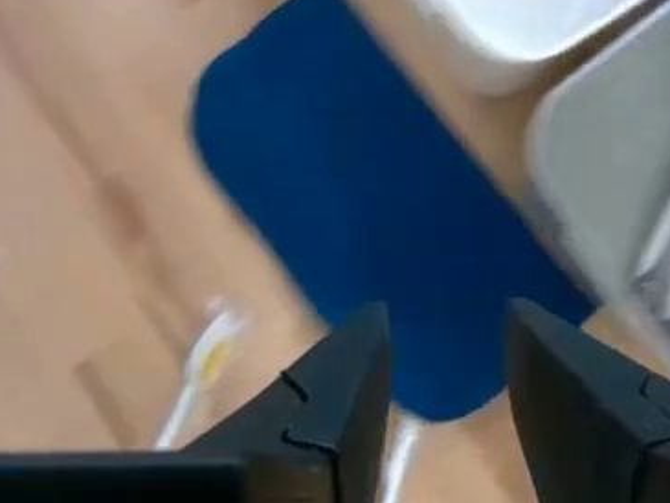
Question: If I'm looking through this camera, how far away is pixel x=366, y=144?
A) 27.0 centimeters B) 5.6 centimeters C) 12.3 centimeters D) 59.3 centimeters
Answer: A

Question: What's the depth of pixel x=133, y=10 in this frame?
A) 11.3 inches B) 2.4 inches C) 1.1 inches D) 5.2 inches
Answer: A

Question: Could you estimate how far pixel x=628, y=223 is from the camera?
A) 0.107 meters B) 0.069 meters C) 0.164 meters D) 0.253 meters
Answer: D

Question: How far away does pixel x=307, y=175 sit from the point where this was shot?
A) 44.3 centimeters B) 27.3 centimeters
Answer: B

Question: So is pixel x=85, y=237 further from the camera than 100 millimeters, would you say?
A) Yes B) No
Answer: A

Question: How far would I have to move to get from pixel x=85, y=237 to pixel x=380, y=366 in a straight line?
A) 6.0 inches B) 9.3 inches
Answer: B

